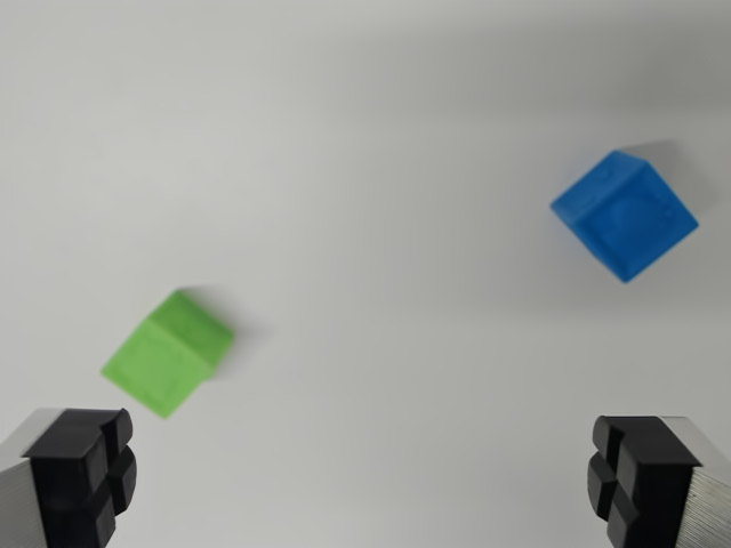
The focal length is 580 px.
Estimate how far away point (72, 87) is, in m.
0.38
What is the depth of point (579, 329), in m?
0.42
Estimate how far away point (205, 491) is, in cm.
47.2
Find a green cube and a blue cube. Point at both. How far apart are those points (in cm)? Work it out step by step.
Green cube: at (176, 348), depth ≈ 37.9 cm
Blue cube: at (625, 214), depth ≈ 34.4 cm
Gap across the image ≈ 29.0 cm
Depth gap = 37.9 - 34.4 = 3.5 cm
Straight-line distance = sqrt(gap across the image^2 + depth gap^2) = sqrt(29.0^2 + 3.5^2) = 29.2 cm
